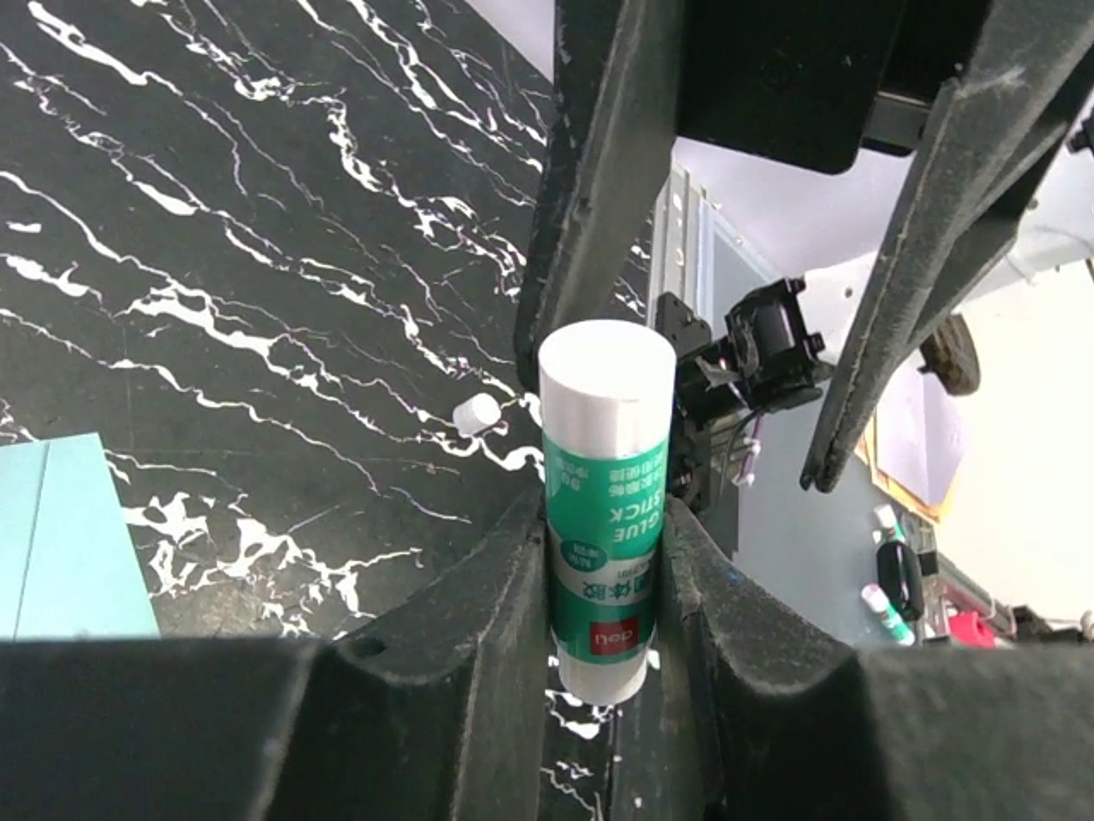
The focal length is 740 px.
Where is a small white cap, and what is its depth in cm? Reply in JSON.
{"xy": [476, 414], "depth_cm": 43.5}
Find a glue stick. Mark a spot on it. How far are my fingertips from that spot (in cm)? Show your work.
Where the fingertips would meet: pixel (603, 505), depth ≈ 14.9 cm
Glue stick: pixel (605, 360), depth ≈ 10.4 cm
Ahead = object depth - fingertip depth = 10.4 - 14.9 = -4.5 cm
Right of the fingertips ≈ 0.1 cm
Down from the fingertips ≈ -2.6 cm
Straight-line distance = √(ahead² + right² + down²) = √((-4.5)² + 0.1² + (-2.6)²) = 5.2 cm
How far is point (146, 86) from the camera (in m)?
0.374
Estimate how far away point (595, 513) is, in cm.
11.2
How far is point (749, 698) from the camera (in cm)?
4.8
